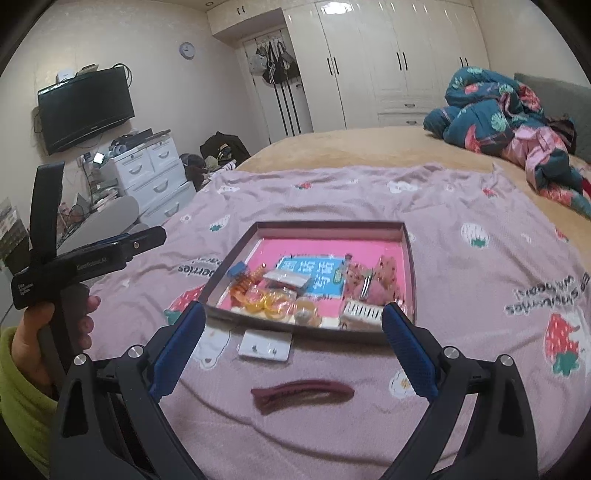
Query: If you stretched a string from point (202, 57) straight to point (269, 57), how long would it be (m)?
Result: Looks like 1.039 metres.
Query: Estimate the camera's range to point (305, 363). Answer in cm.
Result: I'd say 24.4 centimetres.
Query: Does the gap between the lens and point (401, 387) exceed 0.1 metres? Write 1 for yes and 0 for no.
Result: 1
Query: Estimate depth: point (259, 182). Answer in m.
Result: 0.769 metres or so.
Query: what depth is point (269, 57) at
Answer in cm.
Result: 246.8 centimetres or so.
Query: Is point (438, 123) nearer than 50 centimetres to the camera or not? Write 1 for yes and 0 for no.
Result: 0
